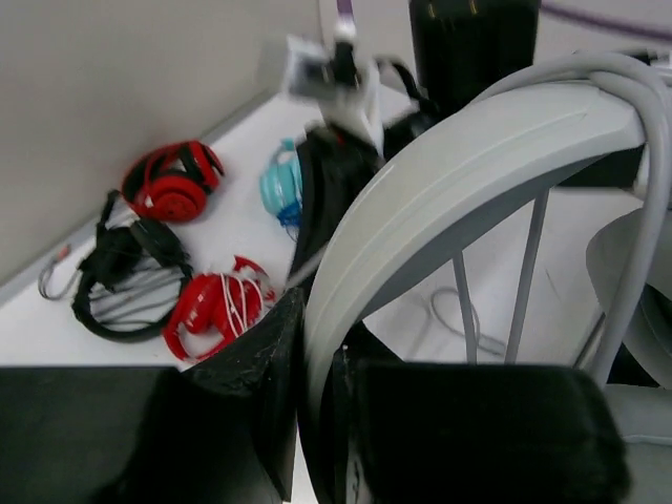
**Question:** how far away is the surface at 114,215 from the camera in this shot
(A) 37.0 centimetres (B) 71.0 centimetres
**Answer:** (B) 71.0 centimetres

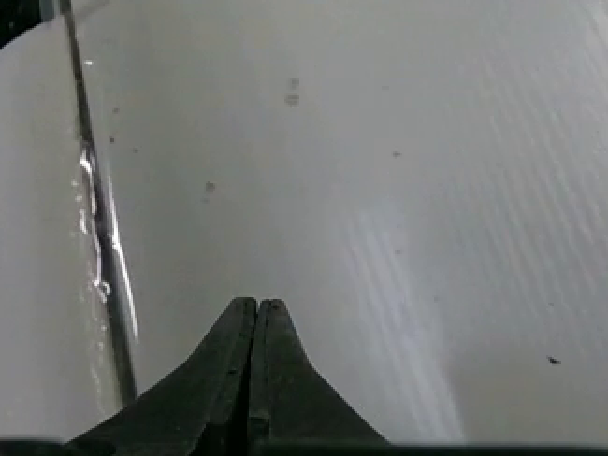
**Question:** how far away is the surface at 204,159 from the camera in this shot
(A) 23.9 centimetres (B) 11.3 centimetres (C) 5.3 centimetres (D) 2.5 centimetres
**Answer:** (A) 23.9 centimetres

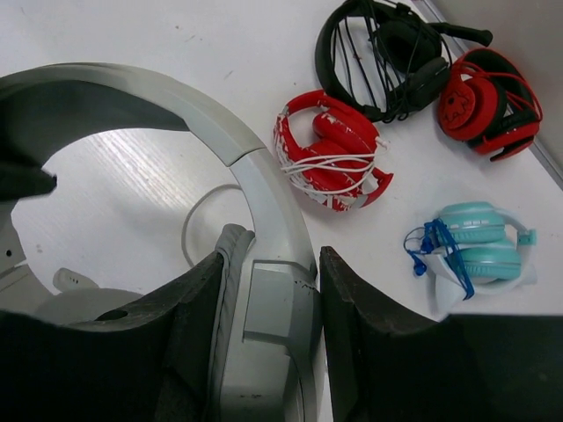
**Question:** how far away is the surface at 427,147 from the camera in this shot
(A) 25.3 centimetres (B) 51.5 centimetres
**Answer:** (B) 51.5 centimetres

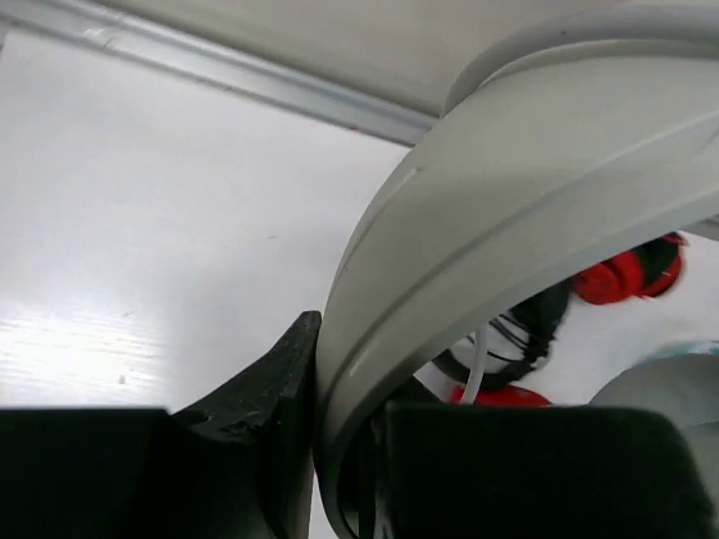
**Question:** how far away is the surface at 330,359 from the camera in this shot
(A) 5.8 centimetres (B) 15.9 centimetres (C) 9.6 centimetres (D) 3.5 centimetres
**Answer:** (C) 9.6 centimetres

